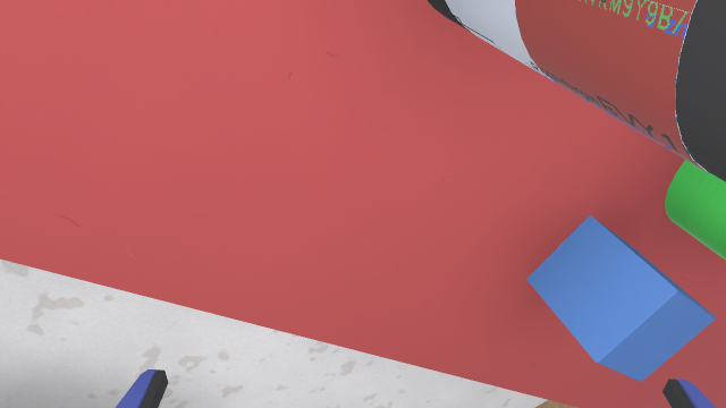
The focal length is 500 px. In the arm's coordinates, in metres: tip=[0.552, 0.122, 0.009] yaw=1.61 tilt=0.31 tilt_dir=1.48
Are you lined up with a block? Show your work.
Block: pixel (617, 302)
Going straight down, the gripper lands at: (353, 244)
Offset right in the picture ~ 0.076 m
Offset up in the picture ~ -0.017 m
Picture right, in the arm's axes = (cos(yaw), sin(yaw)) = (cos(1.61), sin(1.61)) = (-0.039, 0.999)
Picture up, in the arm's axes = (-sin(yaw), cos(yaw)) = (-0.999, -0.039)
Move = offset right * picture right + offset up * picture up = 0.076 * (-0.039, 0.999) + (-0.017) * (-0.999, -0.039) = (0.014, 0.077) m
New position = tip + move = (0.552, 0.122) + (0.014, 0.077) = (0.566, 0.199) m
Distance to move = sqrt(0.014**2 + 0.077**2) = 0.078 m
Lined up (within 0.02 m)? 0.078 >= 0.02, so no
